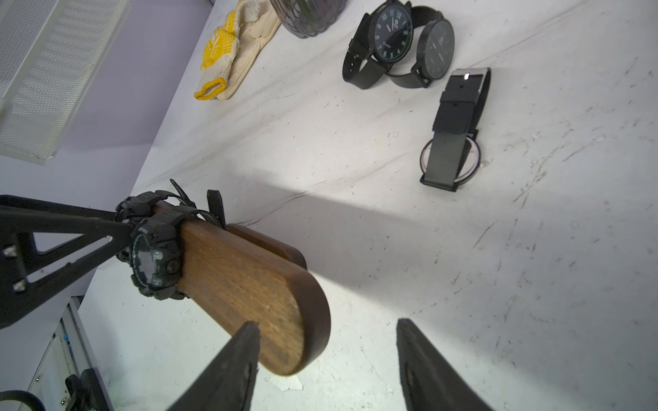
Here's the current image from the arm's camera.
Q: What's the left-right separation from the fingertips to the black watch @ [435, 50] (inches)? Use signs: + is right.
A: +3.4
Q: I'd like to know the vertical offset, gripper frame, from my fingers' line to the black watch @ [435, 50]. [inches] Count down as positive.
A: -4.2
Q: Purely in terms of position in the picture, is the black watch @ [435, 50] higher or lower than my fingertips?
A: higher
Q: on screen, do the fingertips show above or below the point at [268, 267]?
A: below
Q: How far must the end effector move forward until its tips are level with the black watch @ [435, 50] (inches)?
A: 6.0
